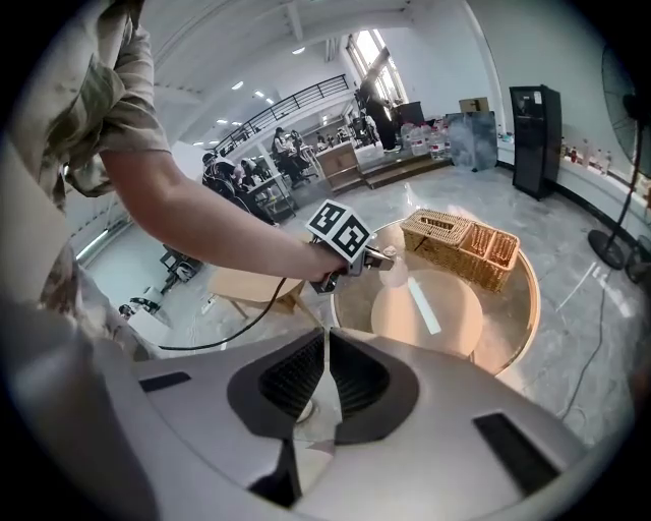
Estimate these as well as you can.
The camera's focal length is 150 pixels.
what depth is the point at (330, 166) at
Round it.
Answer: 2.4 m
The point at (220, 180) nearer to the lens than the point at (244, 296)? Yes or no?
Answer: No
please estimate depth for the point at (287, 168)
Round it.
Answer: 3.0 m
